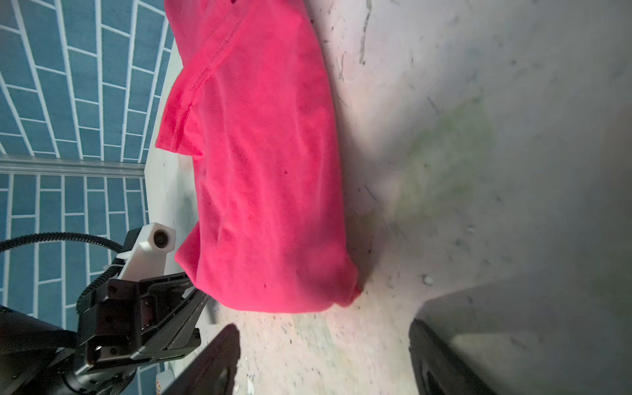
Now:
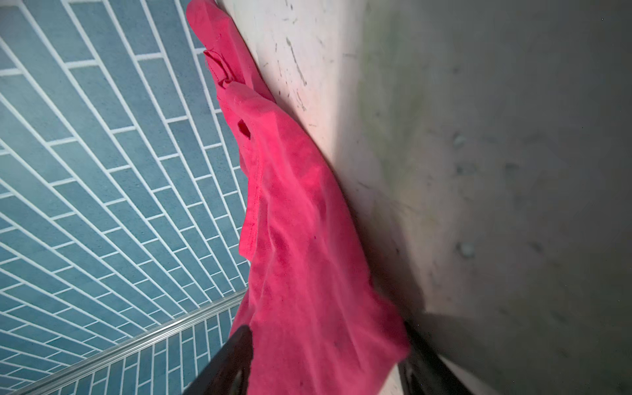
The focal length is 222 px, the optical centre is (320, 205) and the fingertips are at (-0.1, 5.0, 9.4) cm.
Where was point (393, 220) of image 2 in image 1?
[382, 232]
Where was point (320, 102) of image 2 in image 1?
[368, 96]
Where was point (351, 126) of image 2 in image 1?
[391, 147]
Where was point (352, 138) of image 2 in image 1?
[385, 155]
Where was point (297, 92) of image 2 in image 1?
[343, 55]
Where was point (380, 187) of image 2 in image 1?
[386, 206]
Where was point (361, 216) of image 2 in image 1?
[349, 210]
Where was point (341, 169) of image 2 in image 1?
[354, 163]
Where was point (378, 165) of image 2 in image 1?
[397, 193]
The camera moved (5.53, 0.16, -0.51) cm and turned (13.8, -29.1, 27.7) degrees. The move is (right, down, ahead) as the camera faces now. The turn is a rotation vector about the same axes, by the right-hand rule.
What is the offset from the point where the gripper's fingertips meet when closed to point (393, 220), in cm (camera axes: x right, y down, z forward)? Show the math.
Same point in image 1: (382, 232)
Lens distortion: small
Without the rotation = (382, 232) rotated by (-13.8, 29.1, -27.7) degrees = (569, 227)
Shift in x = 569 − 393 = 176 px
Pixels from centre = 569 − 320 = 249 px
Depth = (focal length × move right − pixels from centre × move ahead) / shift = (222 × 5.53 − 249 × (-0.51)) / 176 = (1227.66 − (-126.99)) / 176 = 1354.65 / 176 = 7.7 cm
Right of the camera = (x − centre x) × depth / focal length = (393 − 320) × 7.7 / 222 = 2.5 cm
Down from the camera = (y − centre y) × depth / focal length = (220 − 205) × 7.7 / 222 = 0.5 cm
From the fingertips = (right, down, depth) − fingertips = (2.5, 0.5, 7.7) − (-0.1, 5.0, 9.4) = (2.6, -4.5, -1.7) cm
Between the fingers? no
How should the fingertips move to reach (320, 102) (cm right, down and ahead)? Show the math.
Same point in image 1: (368, 96)
Lens distortion: small
Without the rotation = (368, 96) rotated by (-13.8, 29.1, -27.7) degrees = (439, 102)
Shift in x = 439 − 320 = 119 px
Pixels from centre = 439 − 320 = 119 px
Depth = (focal length × move right − pixels from centre × move ahead) / shift = (222 × 5.53 − 119 × (-0.51)) / 119 = (1227.66 − (-60.69)) / 119 = 1288.35 / 119 = 10.8 cm
Right of the camera ≈ 0.0 cm
Down from the camera ≈ -4.7 cm
From the fingertips = (right, down, depth) − fingertips = (0.0, -4.7, 10.8) − (-0.1, 5.0, 9.4) = (0.1, -9.7, 1.4) cm
Between the fingers? no
